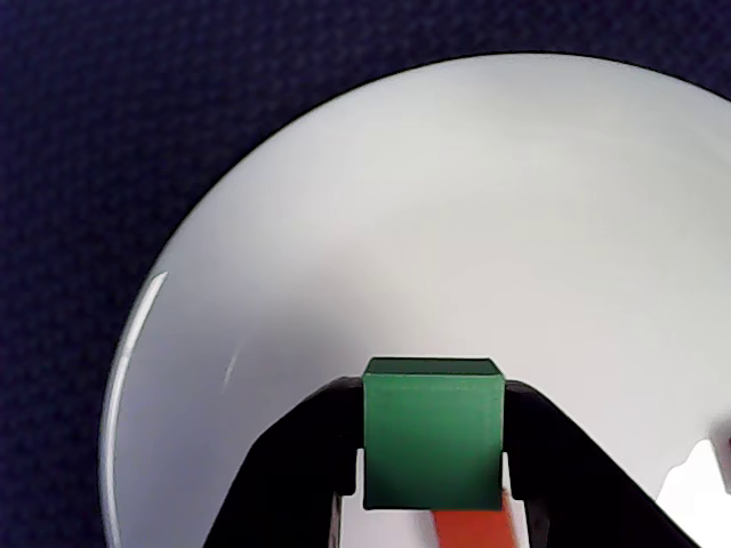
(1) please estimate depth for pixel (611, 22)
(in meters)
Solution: 0.211
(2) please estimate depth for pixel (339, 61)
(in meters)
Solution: 0.210
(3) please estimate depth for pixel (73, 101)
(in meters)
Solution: 0.202
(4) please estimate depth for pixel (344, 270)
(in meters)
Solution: 0.193
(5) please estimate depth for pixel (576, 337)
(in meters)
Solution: 0.186
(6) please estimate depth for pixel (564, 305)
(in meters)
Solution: 0.188
